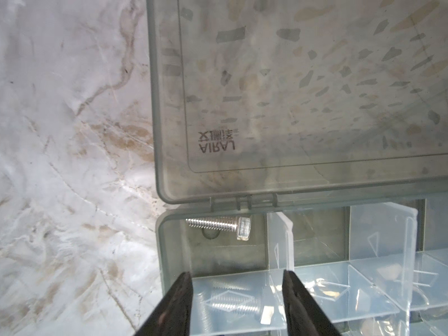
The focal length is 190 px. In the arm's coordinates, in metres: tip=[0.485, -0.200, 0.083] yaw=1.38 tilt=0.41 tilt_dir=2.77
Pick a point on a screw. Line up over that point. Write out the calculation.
Screw: at (226, 223)
Where the gripper would land: (231, 234)
Offset right in the image ≈ -0.004 m
Offset up in the image ≈ 0.009 m
Image right, in the arm's axes = (cos(yaw), sin(yaw)) = (cos(1.38), sin(1.38)) = (0.190, 0.982)
Image up, in the arm's axes = (-sin(yaw), cos(yaw)) = (-0.982, 0.190)
Move = offset right * image right + offset up * image up = -0.004 * (0.190, 0.982) + 0.009 * (-0.982, 0.190) = (-0.010, -0.002) m
Goal = tip + move = (0.485, -0.200) + (-0.010, -0.002) = (0.475, -0.202) m
Distance to move = sqrt((-0.010)^2 + (-0.002)^2) = 0.010 m
Already lined up (within 0.02 m)? 0.010 < 0.02, so yes
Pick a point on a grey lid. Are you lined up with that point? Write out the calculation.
Grey lid: at (305, 95)
Where the gripper would land: (231, 234)
Offset right in the image ≈ 0.062 m
Offset up in the image ≈ 0.110 m
Image right, in the arm's axes = (cos(yaw), sin(yaw)) = (cos(1.38), sin(1.38)) = (0.190, 0.982)
Image up, in the arm's axes = (-sin(yaw), cos(yaw)) = (-0.982, 0.190)
Move = offset right * image right + offset up * image up = 0.062 * (0.190, 0.982) + 0.110 * (-0.982, 0.190) = (-0.096, 0.082) m
Goal = tip + move = (0.485, -0.200) + (-0.096, 0.082) = (0.389, -0.118) m
Distance to move = sqrt((-0.096)^2 + 0.082^2) = 0.126 m
Lined up (within 0.02 m)? 0.126 >= 0.02, so no
